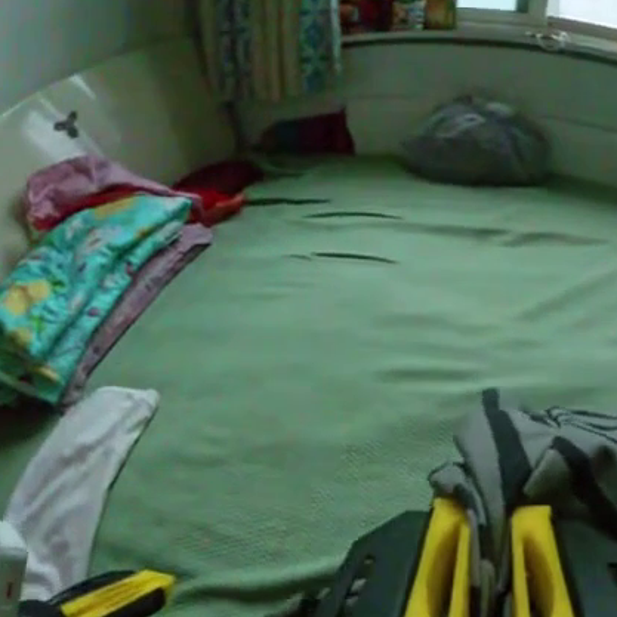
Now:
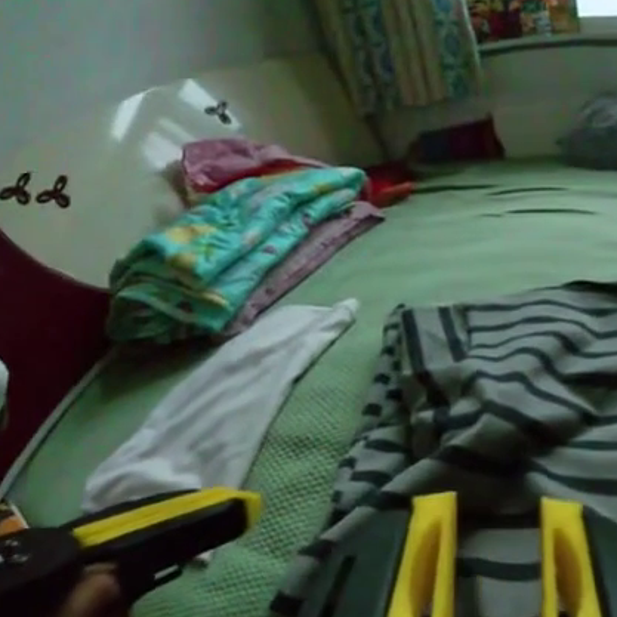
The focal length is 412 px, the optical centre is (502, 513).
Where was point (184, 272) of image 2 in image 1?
[21, 350]
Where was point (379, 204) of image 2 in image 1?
[210, 223]
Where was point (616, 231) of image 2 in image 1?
[398, 296]
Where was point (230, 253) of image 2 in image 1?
[58, 325]
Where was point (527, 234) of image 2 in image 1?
[317, 297]
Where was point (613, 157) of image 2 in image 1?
[452, 169]
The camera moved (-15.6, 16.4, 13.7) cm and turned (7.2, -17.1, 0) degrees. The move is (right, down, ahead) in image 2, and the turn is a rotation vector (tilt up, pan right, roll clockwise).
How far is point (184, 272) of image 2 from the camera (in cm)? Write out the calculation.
In image 1: (21, 350)
Lens distortion: too large to triangulate
Depth ≈ 46.4 cm
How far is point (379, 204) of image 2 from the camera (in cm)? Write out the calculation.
In image 1: (210, 223)
Lens distortion: too large to triangulate
Depth ≈ 86.3 cm
